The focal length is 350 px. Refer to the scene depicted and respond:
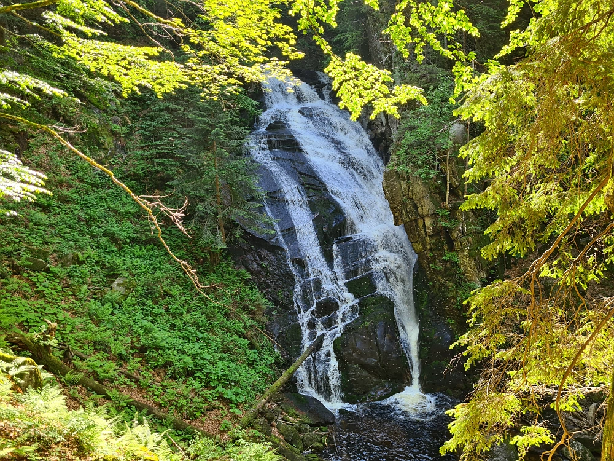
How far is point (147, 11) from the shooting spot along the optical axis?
4297 millimetres

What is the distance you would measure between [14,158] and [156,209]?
896 cm

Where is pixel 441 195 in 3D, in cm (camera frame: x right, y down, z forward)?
(474, -125, 1236)

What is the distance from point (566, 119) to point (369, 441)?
864cm

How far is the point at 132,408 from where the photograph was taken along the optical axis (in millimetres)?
6266

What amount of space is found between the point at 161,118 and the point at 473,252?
40.3 ft

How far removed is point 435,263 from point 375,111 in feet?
29.0

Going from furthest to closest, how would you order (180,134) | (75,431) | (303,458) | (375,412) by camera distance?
(180,134)
(375,412)
(303,458)
(75,431)

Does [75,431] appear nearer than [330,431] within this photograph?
Yes

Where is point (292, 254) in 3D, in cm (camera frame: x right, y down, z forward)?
(-57, 97, 1395)

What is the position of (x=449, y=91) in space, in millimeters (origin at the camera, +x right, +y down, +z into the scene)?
(5242, -5106, 12914)

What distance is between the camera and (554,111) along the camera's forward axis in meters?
3.08

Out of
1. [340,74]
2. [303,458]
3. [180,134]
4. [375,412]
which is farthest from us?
[180,134]

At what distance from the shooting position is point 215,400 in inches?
313

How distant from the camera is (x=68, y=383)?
5.79m

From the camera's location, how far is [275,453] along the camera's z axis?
7250mm

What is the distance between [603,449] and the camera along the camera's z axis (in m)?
2.61

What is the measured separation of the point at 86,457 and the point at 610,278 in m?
12.3

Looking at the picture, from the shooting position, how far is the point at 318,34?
161 inches

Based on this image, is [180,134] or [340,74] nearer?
[340,74]

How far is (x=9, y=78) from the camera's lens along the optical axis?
4230 millimetres

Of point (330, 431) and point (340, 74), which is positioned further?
point (330, 431)

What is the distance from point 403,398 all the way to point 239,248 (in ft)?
25.4
